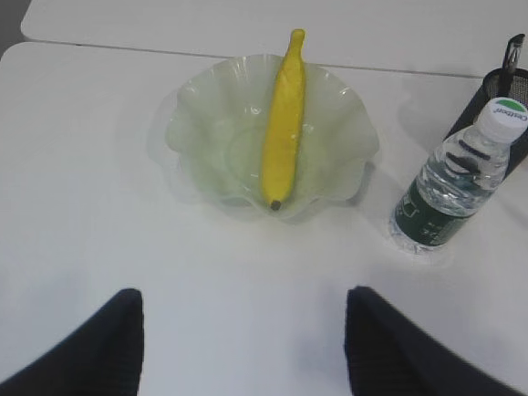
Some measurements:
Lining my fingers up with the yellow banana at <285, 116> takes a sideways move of 5 centimeters to the right.
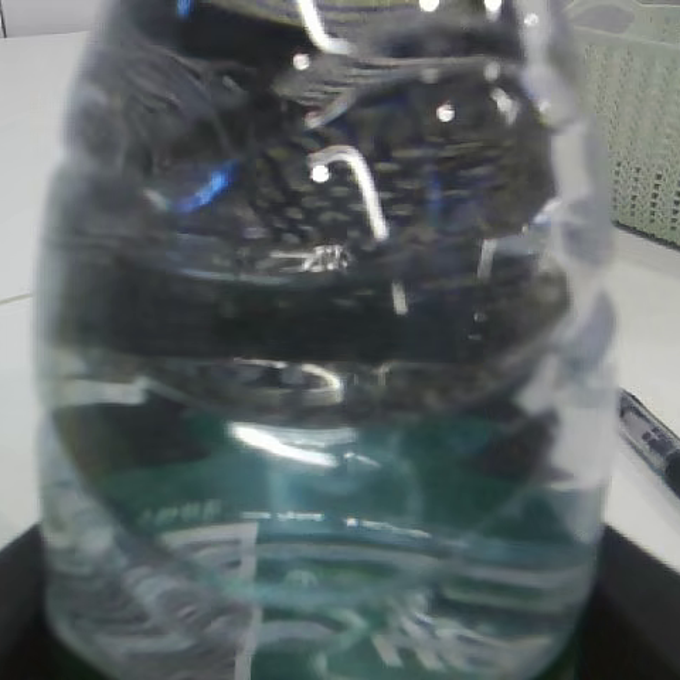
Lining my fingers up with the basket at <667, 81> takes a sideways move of 16 centimeters to the right.
